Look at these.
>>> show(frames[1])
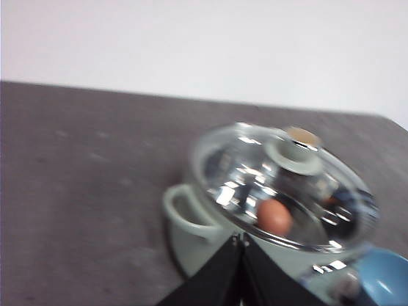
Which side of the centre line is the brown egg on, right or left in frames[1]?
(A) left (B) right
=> B
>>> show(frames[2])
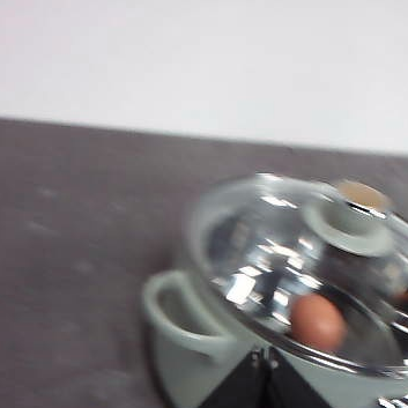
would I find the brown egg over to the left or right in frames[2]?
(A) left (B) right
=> B
